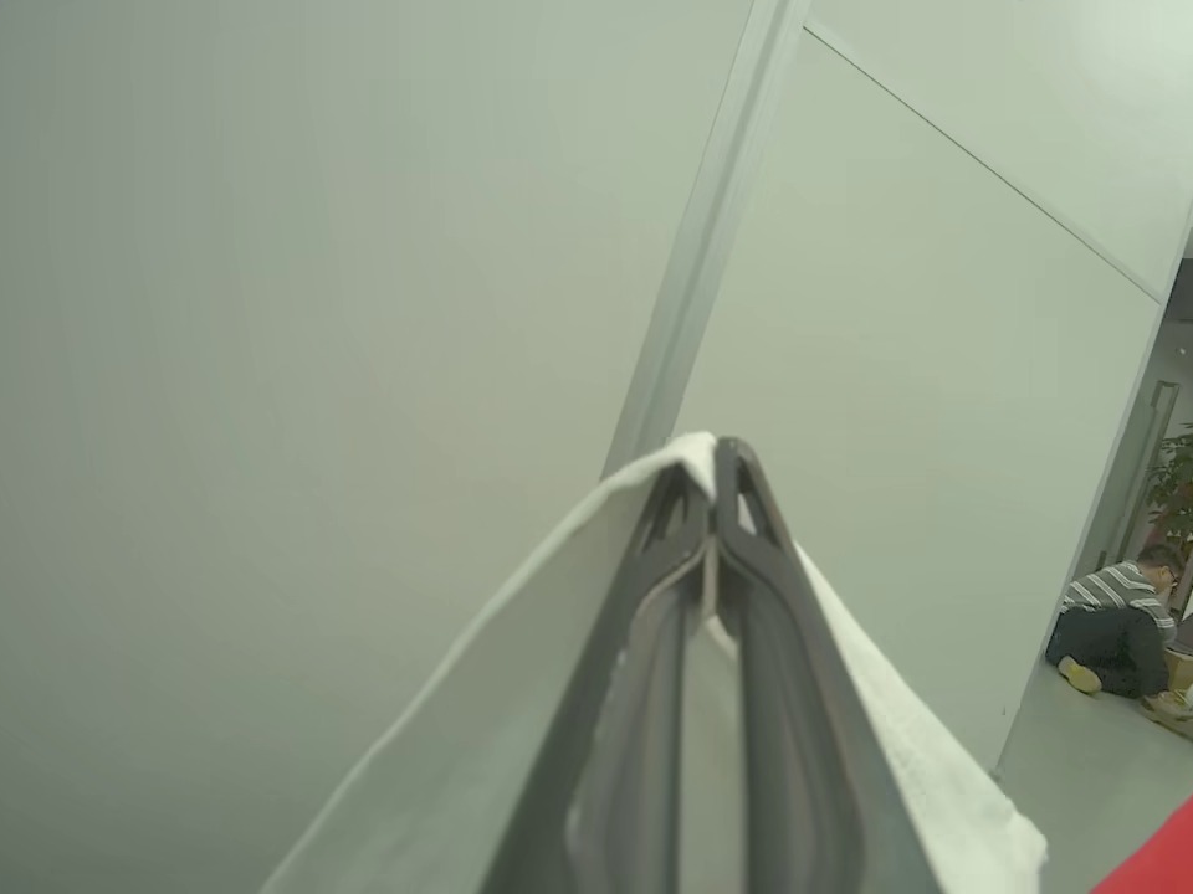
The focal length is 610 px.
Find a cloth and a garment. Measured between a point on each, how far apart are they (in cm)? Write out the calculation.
Cloth: at (1104, 637), depth ≈ 252.4 cm
Garment: at (1115, 587), depth ≈ 263.0 cm
Gap across the image ≈ 21.9 cm
Depth gap = 263.0 − 252.4 = 10.6 cm
Straight-line distance = √(gap across the image² + depth gap²) = √(21.9² + 10.6²) = 24.3 cm
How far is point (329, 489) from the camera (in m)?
0.48
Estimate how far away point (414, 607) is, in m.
0.54
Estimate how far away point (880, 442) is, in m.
0.76
